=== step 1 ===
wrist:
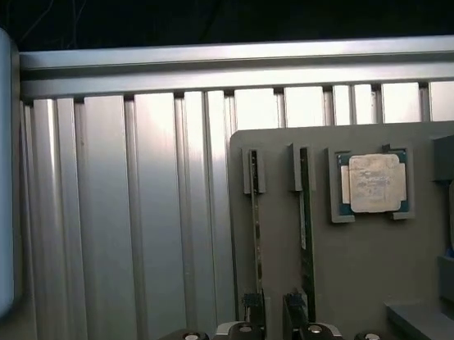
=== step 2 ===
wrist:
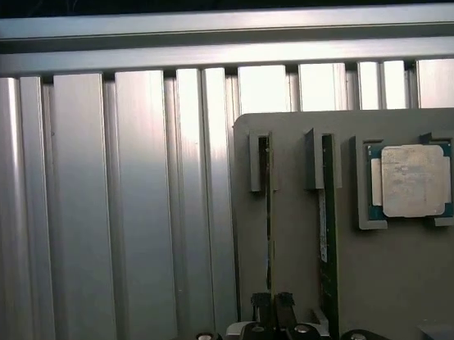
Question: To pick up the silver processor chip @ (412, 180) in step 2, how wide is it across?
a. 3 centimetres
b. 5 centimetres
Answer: b

